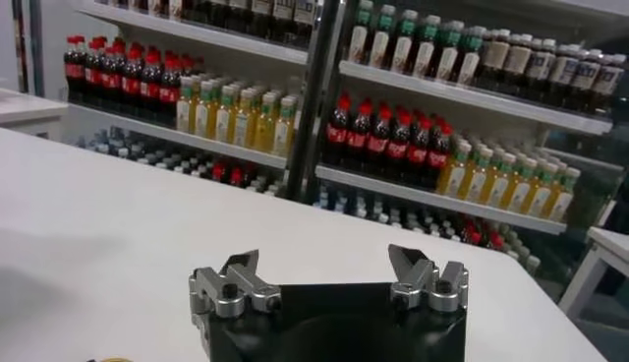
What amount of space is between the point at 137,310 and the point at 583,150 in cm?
139.6

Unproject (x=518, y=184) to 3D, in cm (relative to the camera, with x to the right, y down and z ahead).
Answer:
(66.9, -0.1, 108.1)

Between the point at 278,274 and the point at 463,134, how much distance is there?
112.3 cm

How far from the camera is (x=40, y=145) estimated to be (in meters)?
0.630

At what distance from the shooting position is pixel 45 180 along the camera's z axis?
51.3 centimetres

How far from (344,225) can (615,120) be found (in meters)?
1.009

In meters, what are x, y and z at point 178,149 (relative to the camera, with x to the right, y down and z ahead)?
(-0.598, -0.153, 1.390)

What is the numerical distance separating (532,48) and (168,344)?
1206 mm

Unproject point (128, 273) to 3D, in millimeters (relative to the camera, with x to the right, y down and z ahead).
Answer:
(-217, 102, 370)

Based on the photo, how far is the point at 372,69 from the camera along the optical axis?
1.020 meters

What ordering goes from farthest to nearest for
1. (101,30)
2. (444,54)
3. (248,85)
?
(101,30)
(248,85)
(444,54)

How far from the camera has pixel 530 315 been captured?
1.534ft

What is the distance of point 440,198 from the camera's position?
3.621 feet

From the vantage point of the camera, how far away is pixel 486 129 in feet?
4.417

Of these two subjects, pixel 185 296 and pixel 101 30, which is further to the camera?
pixel 101 30

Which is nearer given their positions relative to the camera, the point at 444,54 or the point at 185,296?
the point at 185,296

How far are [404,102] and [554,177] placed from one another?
59.1 cm

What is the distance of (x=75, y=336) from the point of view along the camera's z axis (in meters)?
0.286

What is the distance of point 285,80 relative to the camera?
1318 millimetres

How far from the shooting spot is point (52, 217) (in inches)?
16.97

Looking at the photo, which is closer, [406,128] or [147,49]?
[406,128]

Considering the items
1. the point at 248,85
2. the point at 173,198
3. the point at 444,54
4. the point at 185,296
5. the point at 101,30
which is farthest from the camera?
the point at 101,30

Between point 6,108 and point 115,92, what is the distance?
0.381m
